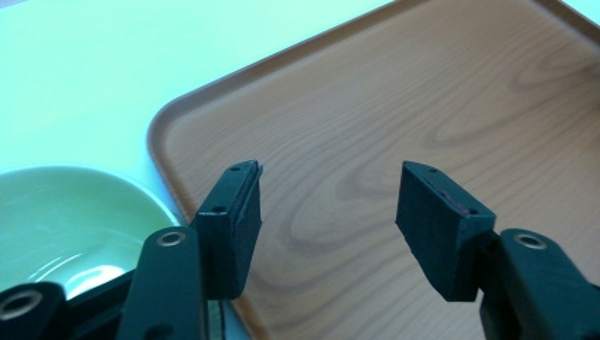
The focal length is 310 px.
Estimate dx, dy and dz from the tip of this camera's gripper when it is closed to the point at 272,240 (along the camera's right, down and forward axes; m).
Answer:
(-0.026, 0.035, 0.073)

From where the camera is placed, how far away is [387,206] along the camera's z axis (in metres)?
0.200

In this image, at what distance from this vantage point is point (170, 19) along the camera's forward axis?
26.2cm

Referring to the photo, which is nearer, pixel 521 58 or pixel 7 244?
pixel 7 244

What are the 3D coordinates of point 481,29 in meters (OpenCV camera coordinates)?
(0.166, -0.129, 0.279)

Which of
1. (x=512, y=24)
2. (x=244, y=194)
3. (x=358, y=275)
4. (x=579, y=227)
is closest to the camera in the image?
(x=244, y=194)

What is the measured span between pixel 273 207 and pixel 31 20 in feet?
0.836

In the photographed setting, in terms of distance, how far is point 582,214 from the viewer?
0.675 ft

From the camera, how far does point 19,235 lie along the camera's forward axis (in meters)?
0.139

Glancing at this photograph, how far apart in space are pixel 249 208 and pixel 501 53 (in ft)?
0.934

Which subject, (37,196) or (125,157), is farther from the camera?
(125,157)

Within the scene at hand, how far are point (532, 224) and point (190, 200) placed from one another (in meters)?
0.223

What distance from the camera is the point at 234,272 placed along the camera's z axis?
0.076 meters

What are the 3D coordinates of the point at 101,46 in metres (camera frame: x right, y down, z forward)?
(-0.160, -0.100, 0.244)

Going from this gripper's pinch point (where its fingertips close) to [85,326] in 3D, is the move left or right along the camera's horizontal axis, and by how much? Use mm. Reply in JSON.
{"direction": "left", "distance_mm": 52}

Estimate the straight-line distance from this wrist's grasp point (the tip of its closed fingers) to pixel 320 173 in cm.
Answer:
9.4

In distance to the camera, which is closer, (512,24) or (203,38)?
(203,38)

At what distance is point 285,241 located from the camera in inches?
7.33

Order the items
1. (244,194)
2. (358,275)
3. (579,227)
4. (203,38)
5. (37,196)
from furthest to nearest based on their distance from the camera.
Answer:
1. (203,38)
2. (579,227)
3. (358,275)
4. (37,196)
5. (244,194)

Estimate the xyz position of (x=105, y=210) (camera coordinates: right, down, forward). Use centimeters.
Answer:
(-9.2, 1.9, 14.3)

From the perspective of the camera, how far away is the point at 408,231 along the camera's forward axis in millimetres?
97

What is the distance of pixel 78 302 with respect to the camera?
0.202 feet

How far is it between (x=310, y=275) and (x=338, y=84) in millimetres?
145

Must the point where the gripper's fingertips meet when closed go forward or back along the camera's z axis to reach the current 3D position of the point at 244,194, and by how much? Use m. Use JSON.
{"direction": "back", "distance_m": 0.029}

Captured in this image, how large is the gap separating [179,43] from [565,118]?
0.315 meters

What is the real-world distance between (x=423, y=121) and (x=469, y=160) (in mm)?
43

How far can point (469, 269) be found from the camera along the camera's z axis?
7.5 cm
